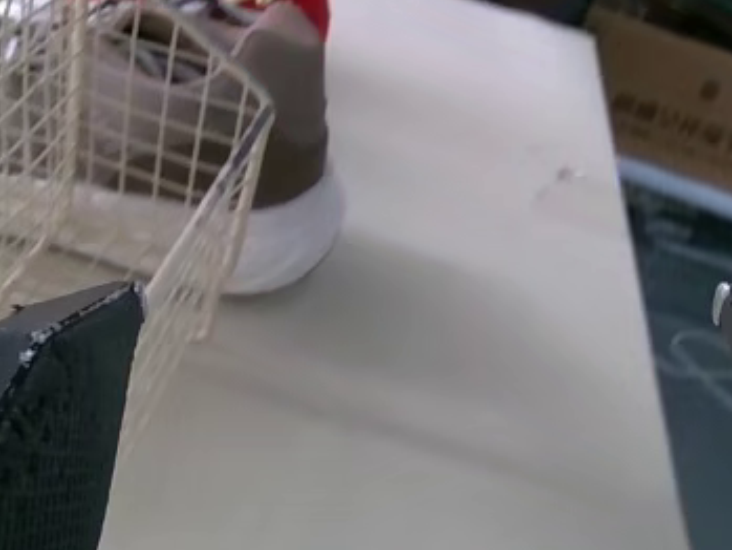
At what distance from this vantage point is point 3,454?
6.4 cm

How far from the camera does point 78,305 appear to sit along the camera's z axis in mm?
85

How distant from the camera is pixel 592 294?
422 mm

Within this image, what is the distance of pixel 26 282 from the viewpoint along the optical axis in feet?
1.04

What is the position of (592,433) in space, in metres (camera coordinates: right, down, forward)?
(0.093, 0.065, 0.344)

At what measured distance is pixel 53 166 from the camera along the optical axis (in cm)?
30.7

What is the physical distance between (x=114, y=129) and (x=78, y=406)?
239mm

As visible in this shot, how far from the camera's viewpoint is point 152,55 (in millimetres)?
293

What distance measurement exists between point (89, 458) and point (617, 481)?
28.4 centimetres

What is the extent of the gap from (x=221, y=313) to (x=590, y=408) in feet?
0.53

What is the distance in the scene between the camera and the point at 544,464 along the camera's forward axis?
0.32 meters

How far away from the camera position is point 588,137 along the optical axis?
564mm

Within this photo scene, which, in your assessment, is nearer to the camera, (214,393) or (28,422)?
(28,422)

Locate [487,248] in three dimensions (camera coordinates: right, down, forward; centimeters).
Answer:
(6.2, -1.3, 42.8)

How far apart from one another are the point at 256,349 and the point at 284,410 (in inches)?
1.23

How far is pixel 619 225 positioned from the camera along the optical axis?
484 millimetres

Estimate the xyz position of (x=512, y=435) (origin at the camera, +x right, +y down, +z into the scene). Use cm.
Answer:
(5.8, 6.3, 33.0)

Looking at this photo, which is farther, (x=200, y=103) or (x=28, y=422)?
(x=200, y=103)

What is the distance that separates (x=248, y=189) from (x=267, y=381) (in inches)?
3.16

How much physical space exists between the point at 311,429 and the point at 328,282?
84mm
